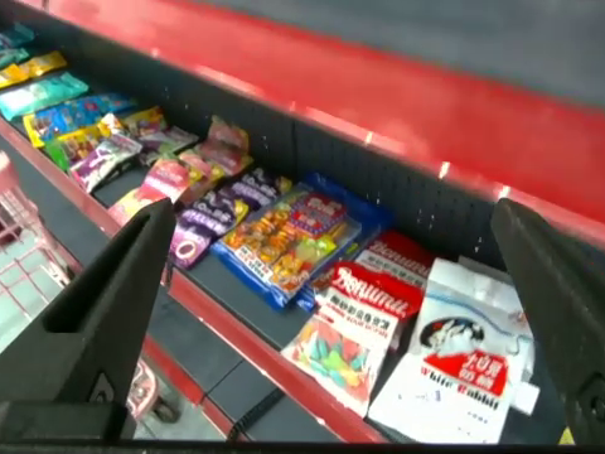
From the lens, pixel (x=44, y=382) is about 6.8 centimeters away.
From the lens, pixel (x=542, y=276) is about 10.1 centimeters away.
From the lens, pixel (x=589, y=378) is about 8.3 centimeters away.
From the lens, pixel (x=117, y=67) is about 104.5 centimeters away.
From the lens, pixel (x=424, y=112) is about 16.9 centimeters away.
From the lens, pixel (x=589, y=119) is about 13.8 centimeters away.
